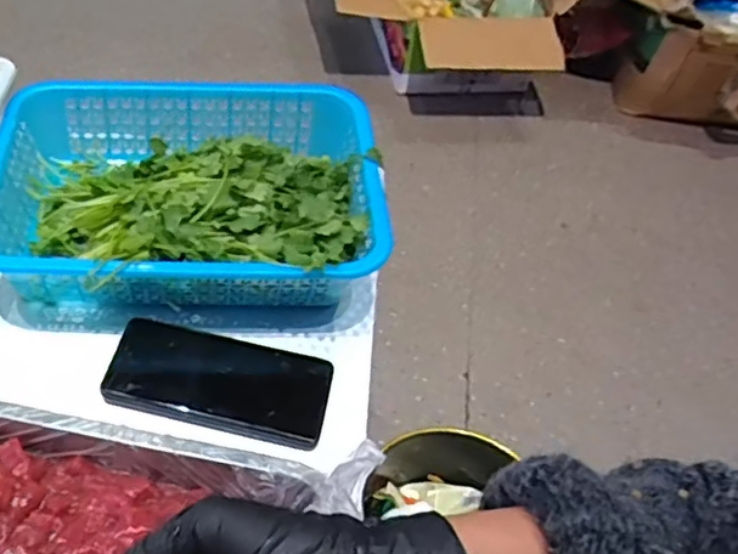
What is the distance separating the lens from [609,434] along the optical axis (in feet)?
4.062

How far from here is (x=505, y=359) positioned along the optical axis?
1356 mm

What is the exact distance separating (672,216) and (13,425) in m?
1.600

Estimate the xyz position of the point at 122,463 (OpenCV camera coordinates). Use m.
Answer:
(-0.159, 0.120, 0.437)

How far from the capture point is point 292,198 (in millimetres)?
571

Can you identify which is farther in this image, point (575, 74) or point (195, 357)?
point (575, 74)

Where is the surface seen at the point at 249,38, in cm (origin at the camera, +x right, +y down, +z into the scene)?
(-33.7, -64.7, 197.4)

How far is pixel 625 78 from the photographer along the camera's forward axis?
2.051 m

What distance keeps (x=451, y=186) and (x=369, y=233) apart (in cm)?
111.5

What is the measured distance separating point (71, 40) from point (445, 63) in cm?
96.1

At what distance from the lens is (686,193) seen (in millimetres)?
1813

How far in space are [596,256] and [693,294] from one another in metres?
0.189

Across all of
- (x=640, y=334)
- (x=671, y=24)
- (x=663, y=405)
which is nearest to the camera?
(x=663, y=405)

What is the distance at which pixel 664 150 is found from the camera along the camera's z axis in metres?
1.895

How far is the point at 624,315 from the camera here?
1.517 metres

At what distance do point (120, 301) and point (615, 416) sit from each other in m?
0.966

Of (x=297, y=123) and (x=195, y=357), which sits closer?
(x=195, y=357)

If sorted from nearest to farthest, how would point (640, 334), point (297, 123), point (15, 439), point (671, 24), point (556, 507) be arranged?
point (556, 507), point (15, 439), point (297, 123), point (640, 334), point (671, 24)

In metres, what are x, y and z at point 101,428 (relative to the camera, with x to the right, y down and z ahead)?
(-0.171, 0.096, 0.433)

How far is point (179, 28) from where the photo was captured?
6.421 feet

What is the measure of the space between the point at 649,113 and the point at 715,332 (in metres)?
0.693

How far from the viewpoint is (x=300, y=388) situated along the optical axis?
527 millimetres
